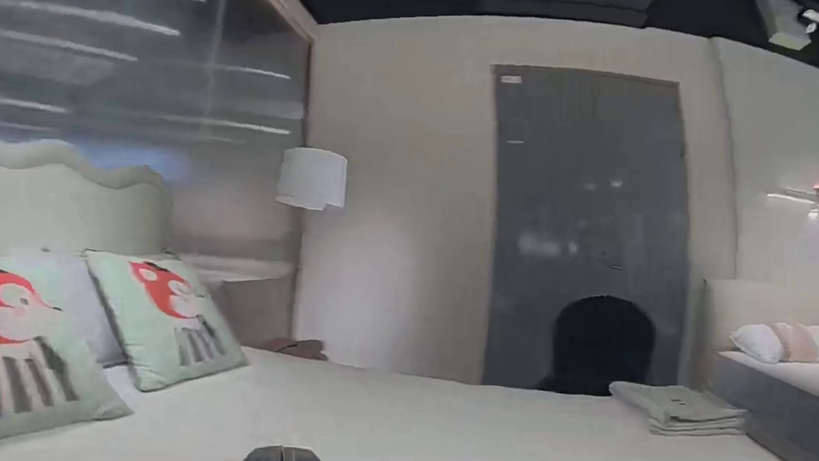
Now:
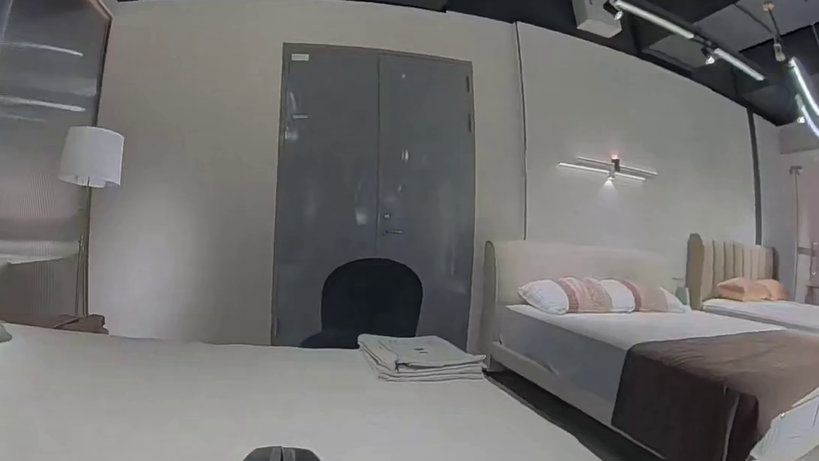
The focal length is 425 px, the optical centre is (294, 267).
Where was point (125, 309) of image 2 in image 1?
[341, 336]
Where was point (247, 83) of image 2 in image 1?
[460, 107]
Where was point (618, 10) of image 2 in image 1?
[810, 21]
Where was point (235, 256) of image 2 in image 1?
[450, 287]
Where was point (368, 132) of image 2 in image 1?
[585, 159]
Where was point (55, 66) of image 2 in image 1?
[262, 89]
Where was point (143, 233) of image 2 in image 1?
[355, 258]
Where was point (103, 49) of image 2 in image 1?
[307, 72]
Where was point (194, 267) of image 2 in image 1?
[407, 295]
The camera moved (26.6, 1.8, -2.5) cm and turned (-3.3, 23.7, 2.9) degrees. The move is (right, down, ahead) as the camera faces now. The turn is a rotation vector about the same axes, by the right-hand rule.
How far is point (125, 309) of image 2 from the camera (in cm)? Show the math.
Match in image 1: (341, 336)
Lens distortion: too large to triangulate
Depth ≈ 291.8 cm
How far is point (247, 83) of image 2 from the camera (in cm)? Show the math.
Match in image 1: (460, 107)
Lens distortion: too large to triangulate
Depth ≈ 287.9 cm
